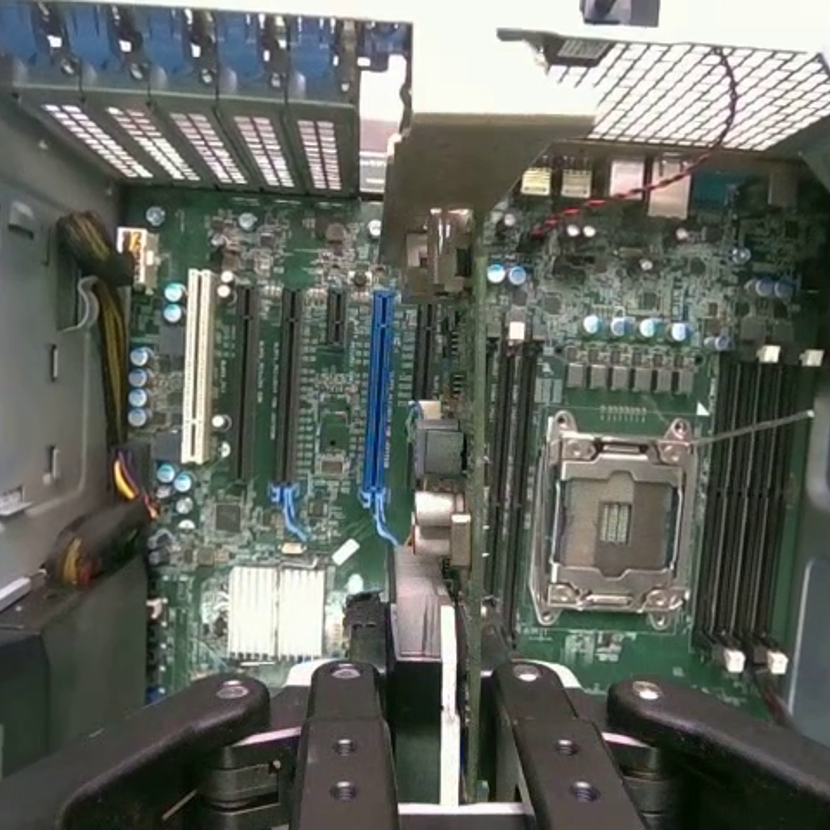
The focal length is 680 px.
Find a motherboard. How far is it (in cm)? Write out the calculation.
Position in the image: (301, 419)
Edges: (130, 426), (804, 440)
Size in the image = sqrt((804 - 130)^2 + (440 - 426)^2) = 674 px
True size ≈ 31.8 cm
Distance from the camera = focal length * true size / size in the image = 680 * 31.8 / 674 = 32.1 cm
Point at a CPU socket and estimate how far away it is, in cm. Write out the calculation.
Position in the image: (612, 493)
Edges: (606, 612), (619, 436)
Size in the image = sqrt((619 - 606)^2 + (612 - 436)^2) = 176 px
True size ≈ 8.4 cm
Distance from the camera = focal length * true size / size in the image = 680 * 8.4 / 176 = 32.5 cm
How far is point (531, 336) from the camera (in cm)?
30.1
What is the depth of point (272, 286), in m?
0.312
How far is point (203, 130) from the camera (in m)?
0.229
